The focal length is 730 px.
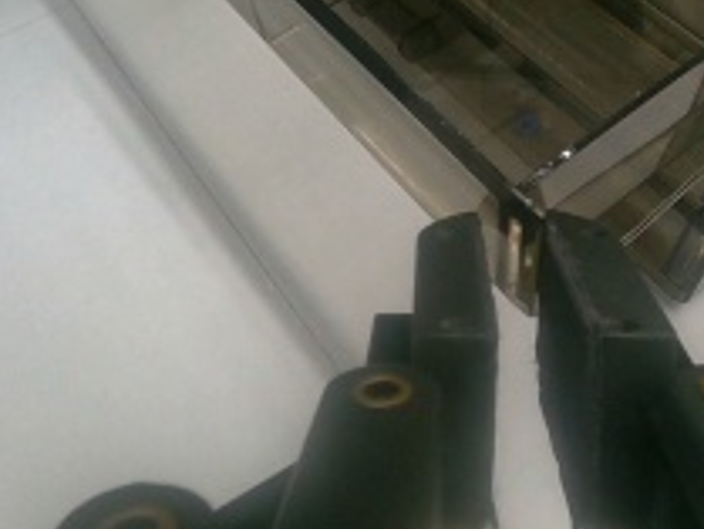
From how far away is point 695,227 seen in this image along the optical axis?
6.11 inches

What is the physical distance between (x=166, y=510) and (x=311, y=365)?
127 millimetres

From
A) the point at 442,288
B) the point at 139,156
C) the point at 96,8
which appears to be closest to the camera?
the point at 442,288

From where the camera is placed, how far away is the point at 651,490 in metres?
0.07

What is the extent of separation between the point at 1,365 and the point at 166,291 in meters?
0.04

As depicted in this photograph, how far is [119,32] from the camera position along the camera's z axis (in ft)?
0.85

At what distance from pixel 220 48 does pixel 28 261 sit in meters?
0.09

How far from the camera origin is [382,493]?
0.06 m

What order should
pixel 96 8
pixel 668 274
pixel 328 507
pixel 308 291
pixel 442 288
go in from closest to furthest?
1. pixel 328 507
2. pixel 442 288
3. pixel 668 274
4. pixel 308 291
5. pixel 96 8

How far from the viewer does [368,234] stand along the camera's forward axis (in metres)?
0.20

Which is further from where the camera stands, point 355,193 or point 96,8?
point 96,8

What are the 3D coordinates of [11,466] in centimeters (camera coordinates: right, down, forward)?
(-8.0, 4.8, 18.8)

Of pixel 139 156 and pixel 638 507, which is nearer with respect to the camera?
pixel 638 507

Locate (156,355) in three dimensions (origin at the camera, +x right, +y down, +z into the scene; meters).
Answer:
(-0.049, 0.023, 0.197)

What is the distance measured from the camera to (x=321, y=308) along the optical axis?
0.20 metres

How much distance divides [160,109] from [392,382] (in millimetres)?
188

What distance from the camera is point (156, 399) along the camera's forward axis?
19.1cm

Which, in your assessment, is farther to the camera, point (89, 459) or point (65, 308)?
point (65, 308)

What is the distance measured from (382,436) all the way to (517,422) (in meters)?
0.12

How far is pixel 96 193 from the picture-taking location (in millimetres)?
225

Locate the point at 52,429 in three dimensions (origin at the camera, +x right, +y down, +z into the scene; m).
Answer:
(-0.072, 0.040, 0.191)

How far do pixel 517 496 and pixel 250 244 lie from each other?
9.8 centimetres

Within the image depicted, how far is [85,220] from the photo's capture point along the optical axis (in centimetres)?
22.1
